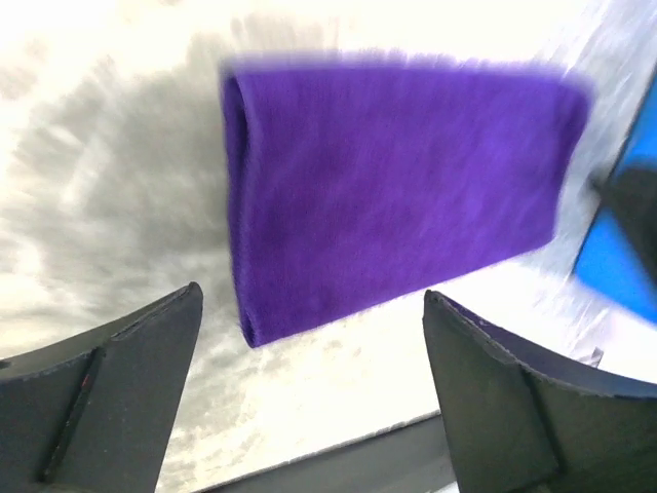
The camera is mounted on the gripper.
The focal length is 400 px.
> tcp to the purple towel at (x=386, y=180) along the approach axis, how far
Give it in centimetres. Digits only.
9.8
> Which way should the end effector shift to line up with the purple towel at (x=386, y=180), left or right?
right
